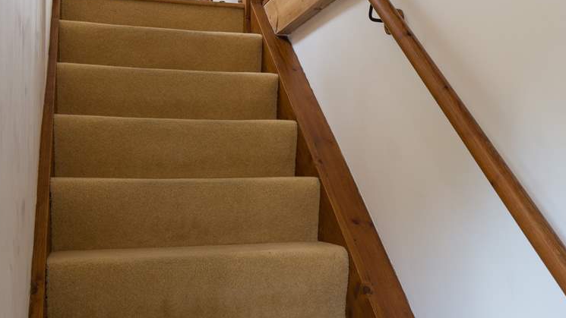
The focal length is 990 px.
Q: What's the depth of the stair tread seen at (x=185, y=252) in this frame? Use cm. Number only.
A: 245.1
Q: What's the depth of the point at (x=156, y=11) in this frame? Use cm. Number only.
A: 360.5
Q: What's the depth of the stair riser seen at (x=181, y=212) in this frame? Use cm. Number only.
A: 261.3
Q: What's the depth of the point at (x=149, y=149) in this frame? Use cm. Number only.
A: 281.2
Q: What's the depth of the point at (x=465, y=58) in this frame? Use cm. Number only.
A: 214.1
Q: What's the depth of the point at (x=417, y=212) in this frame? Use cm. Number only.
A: 234.1
